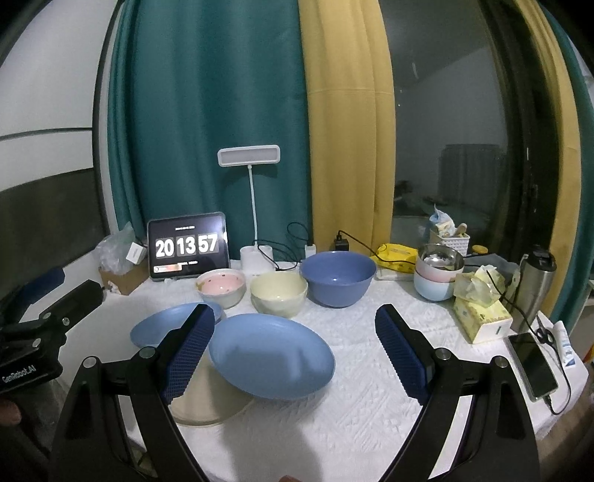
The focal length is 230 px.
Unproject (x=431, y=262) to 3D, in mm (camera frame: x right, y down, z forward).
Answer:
(314, 47, 454)

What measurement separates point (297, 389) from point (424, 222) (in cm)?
83.2

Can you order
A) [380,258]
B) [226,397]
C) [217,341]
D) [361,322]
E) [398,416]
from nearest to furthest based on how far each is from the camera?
[398,416] < [226,397] < [217,341] < [361,322] < [380,258]

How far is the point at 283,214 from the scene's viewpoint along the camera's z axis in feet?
2.144

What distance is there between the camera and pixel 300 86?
520mm

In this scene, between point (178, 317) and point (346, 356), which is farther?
point (178, 317)

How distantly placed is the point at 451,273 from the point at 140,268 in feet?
2.548

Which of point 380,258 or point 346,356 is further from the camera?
point 380,258

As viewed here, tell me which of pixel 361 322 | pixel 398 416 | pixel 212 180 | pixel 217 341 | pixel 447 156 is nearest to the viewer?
pixel 398 416

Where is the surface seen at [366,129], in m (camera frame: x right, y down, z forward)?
(0.176, -0.273, 0.487)

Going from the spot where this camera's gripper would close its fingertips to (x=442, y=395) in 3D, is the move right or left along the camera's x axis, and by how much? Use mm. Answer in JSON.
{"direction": "right", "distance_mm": 45}

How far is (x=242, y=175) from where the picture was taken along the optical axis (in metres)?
0.588

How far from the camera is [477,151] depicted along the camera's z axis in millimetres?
796

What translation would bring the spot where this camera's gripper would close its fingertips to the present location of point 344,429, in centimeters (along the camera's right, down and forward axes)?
(6.2, 19.9, 8.0)

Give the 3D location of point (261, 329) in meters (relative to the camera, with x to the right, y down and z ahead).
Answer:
(-0.057, 0.150, 0.371)

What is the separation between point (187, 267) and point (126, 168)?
392 mm

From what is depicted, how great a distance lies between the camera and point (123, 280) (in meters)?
0.478

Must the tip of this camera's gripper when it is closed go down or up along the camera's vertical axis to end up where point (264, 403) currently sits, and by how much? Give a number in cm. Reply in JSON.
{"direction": "down", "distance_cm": 18.8}

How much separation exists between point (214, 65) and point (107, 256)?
613mm

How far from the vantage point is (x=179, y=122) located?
0.553 metres

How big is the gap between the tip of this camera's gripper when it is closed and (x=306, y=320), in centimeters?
33.4

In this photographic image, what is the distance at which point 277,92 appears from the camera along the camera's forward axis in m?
0.529

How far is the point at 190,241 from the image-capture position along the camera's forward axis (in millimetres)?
608

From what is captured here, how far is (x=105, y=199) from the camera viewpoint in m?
0.533

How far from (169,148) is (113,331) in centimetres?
53.0

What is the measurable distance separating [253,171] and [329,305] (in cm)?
38.3

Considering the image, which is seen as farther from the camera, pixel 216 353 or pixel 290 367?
pixel 290 367
